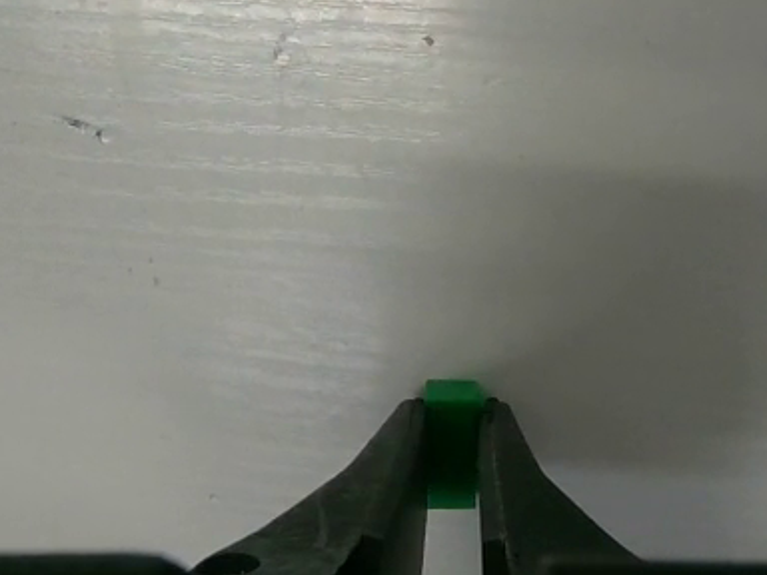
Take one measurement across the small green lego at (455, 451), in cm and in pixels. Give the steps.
Actual size ~ 2.4 cm
Edge pixels: (455, 380), (455, 508)
Size in pixels = 508 - 380 = 128 px
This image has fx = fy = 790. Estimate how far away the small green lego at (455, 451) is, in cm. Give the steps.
Depth = focal length * actual size / size in pixels = 790 * 2.4 / 128 = 14.8 cm
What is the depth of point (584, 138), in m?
0.128
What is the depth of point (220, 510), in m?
0.160
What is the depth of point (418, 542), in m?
0.122
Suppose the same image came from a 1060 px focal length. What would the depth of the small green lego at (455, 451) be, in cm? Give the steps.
Depth = focal length * actual size / size in pixels = 1060 * 2.4 / 128 = 19.9 cm
